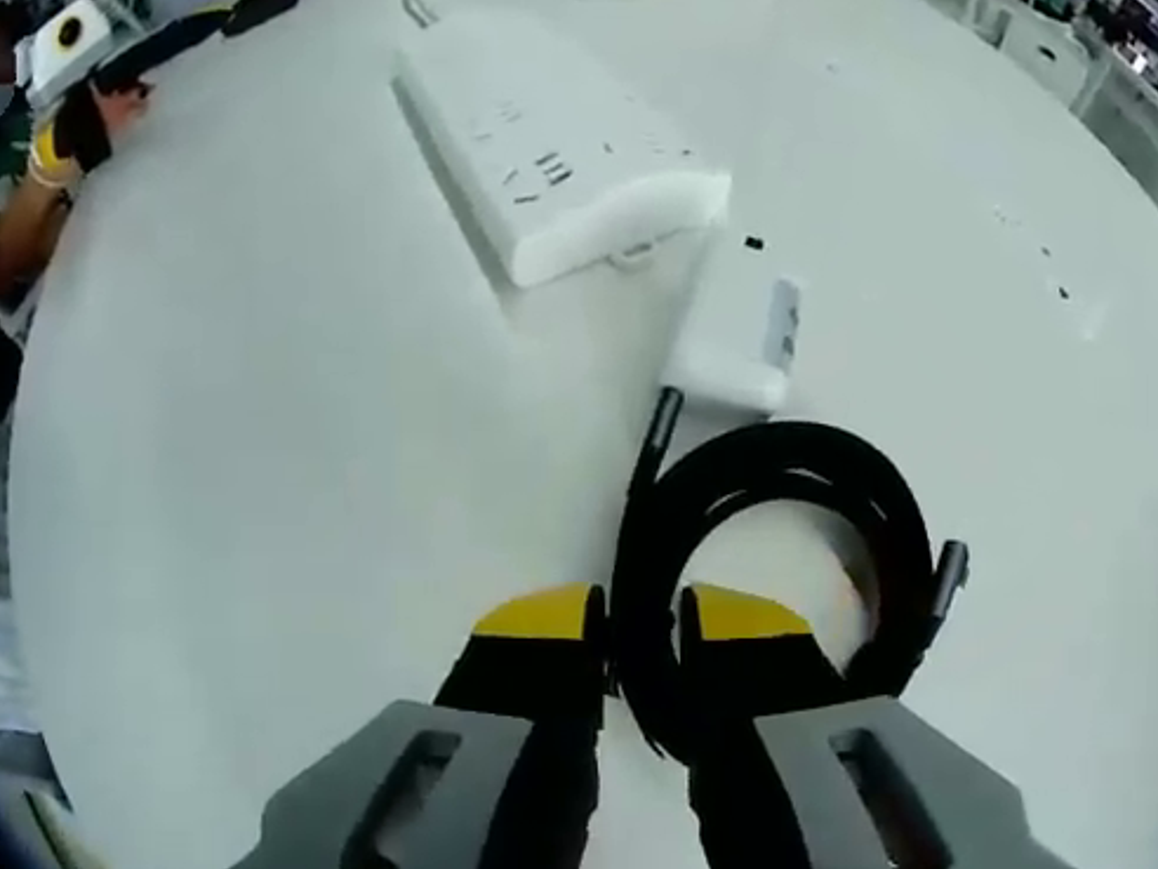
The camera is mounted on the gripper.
Q1. Which of the white charger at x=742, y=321 or the power strip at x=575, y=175 sits with a smaller gap to the image's lower border?
A1. the white charger

Q2. Turn the image a quarter turn anticlockwise: which of the power strip or the white charger is then nearer the left-hand edge?
A2. the power strip

